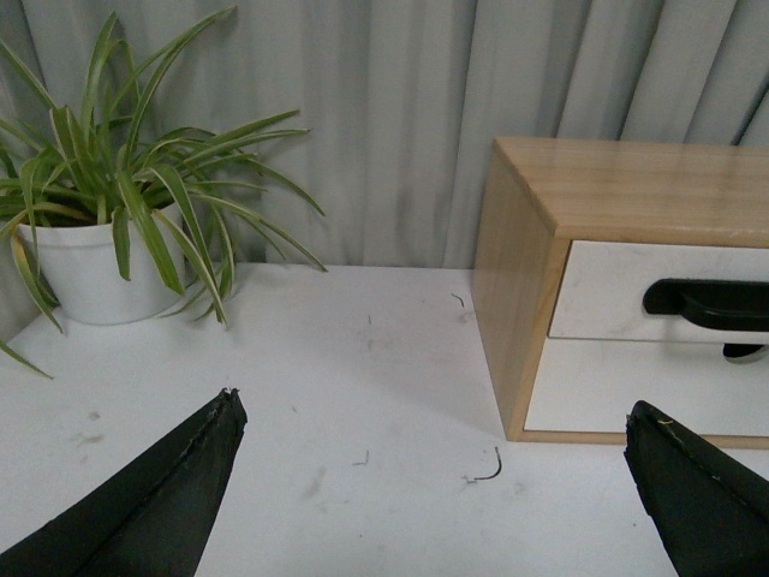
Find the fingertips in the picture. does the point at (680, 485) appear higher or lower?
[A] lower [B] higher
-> [A]
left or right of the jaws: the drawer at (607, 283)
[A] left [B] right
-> [B]
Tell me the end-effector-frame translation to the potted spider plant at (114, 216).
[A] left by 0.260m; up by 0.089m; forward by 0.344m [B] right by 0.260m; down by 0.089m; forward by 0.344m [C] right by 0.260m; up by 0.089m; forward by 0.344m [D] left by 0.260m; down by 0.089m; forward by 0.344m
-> [D]
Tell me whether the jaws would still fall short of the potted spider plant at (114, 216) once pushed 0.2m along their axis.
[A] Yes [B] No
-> [A]
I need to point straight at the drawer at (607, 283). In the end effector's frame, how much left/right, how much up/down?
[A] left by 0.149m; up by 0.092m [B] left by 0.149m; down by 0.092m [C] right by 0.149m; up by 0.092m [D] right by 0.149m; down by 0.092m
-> [D]
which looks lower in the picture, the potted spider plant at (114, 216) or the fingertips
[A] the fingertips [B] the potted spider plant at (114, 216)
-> [A]
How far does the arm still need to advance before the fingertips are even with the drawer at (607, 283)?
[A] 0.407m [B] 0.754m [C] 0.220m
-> [C]
